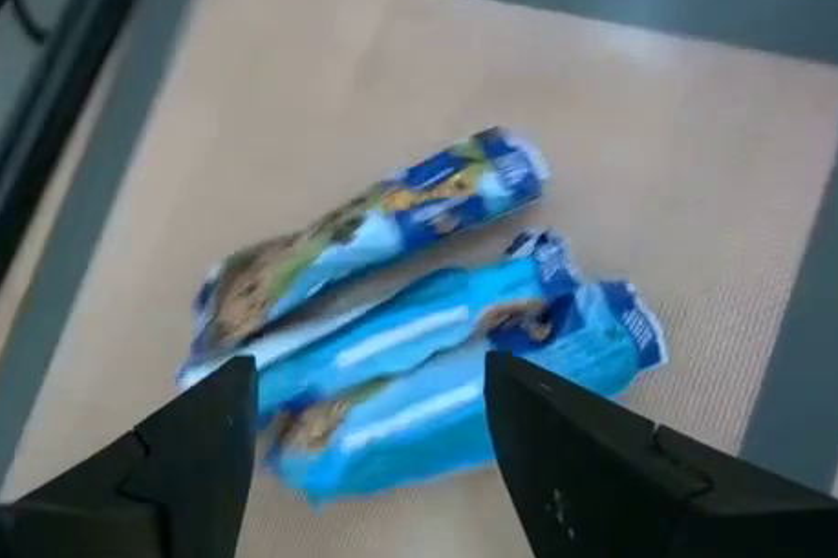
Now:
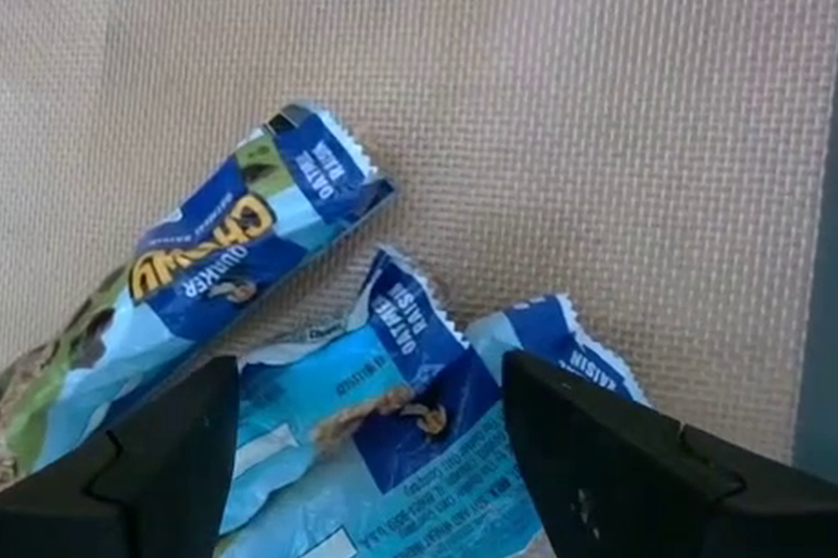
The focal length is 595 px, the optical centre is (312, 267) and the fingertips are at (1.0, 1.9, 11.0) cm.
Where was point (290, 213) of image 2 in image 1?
[488, 187]
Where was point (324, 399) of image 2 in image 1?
[492, 296]
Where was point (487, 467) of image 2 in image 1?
[575, 359]
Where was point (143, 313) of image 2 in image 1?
[384, 224]
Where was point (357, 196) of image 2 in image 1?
[534, 187]
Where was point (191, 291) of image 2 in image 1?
[416, 219]
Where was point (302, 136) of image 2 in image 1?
[502, 146]
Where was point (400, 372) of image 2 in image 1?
[540, 290]
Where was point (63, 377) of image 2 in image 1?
[323, 249]
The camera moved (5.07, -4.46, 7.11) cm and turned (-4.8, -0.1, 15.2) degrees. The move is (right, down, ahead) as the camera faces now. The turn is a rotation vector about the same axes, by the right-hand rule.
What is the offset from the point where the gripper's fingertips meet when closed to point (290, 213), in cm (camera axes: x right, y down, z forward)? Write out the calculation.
Same point in image 1: (488, 187)
Lens distortion: small
Corrected for the turn = (488, 187) rotated by (4.8, 0.1, -15.2) degrees = (458, 91)
Shift in x = 458 − 290 = 168 px
Pixels from centre = 458 − 312 = 146 px
Depth = (focal length × move right − pixels from centre × move ahead) / shift = (595 × 5.07 − 146 × 7.11) / 168 = (3016.65 − 1038.06) / 168 = 1978.59 / 168 = 11.8 cm
Right of the camera = (x − centre x) × depth / focal length = (290 − 312) × 11.8 / 595 = -0.4 cm
Down from the camera = (y − centre y) × depth / focal length = (213 − 267) × 11.8 / 595 = -1.1 cm
Offset = (right, down, depth) − fingertips = (-0.4, -1.1, 11.8) − (1.0, 1.9, 11.0) = (-1.4, -3.0, 0.8) cm
Between the fingers? no
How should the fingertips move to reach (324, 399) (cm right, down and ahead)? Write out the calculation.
Same point in image 1: (492, 296)
Lens distortion: small
Corrected for the turn = (492, 296) rotated by (4.8, 0.1, -15.2) degrees = (488, 198)
Shift in y = 198 − 399 = -201 px
Pixels from centre = 198 − 267 = -69 px
Depth = (focal length × move down − pixels from centre × move ahead) / shift = (595 × (-4.46) − (-69) × 7.11) / (-201) = (-2653.7 − (-490.59)) / (-201) = -2163.11 / (-201) = 10.8 cm
Right of the camera = (x − centre x) × depth / focal length = (324 − 312) × 10.8 / 595 = 0.2 cm
Down from the camera = (y − centre y) × depth / focal length = (399 − 267) × 10.8 / 595 = 2.4 cm
Offset = (right, down, depth) − fingertips = (0.2, 2.4, 10.8) − (1.0, 1.9, 11.0) = (-0.8, 0.5, -0.2) cm
Between the fingers? yes
